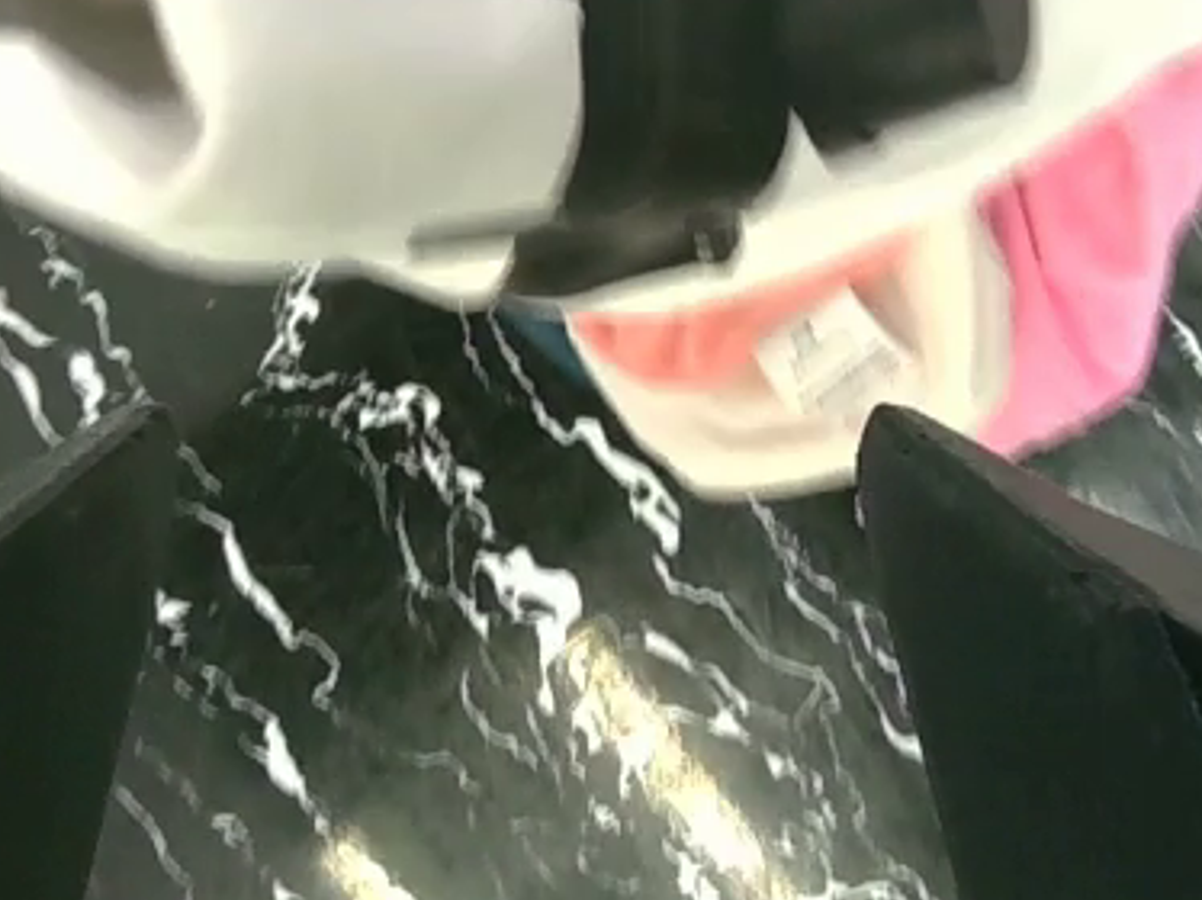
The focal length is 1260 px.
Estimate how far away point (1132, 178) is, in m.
0.27
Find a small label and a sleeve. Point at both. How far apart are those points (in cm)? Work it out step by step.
Small label: at (830, 364), depth: about 25.4 cm
Sleeve: at (1087, 226), depth: about 27.3 cm
Offset in the image plane: about 6.7 cm
Depth offset = 27.3 - 25.4 = 1.9 cm
Distance = sqrt(offset in the image plane^2 + depth offset^2) = sqrt(6.7^2 + 1.9^2) = 7.0 cm
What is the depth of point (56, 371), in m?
0.49
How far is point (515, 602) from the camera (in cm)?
43.5
